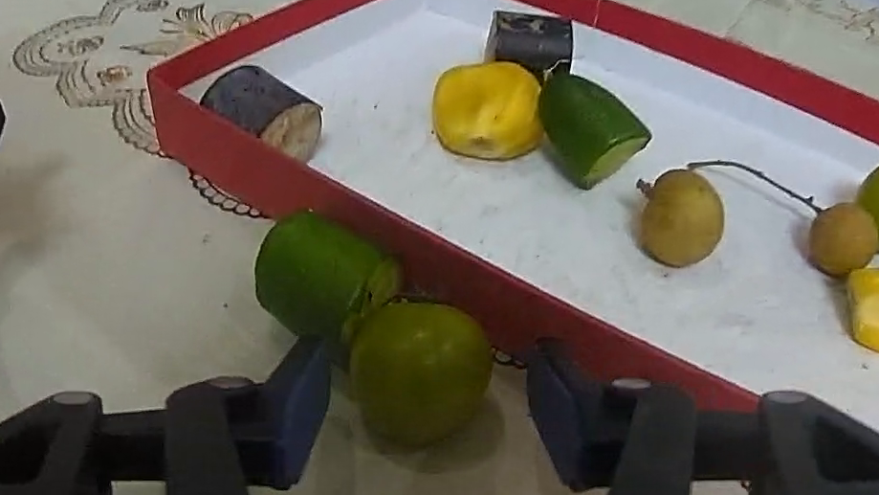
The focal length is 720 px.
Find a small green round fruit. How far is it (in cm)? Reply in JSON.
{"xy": [424, 363], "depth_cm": 13.8}
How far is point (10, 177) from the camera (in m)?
0.243
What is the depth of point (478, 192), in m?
0.254
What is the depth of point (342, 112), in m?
0.293
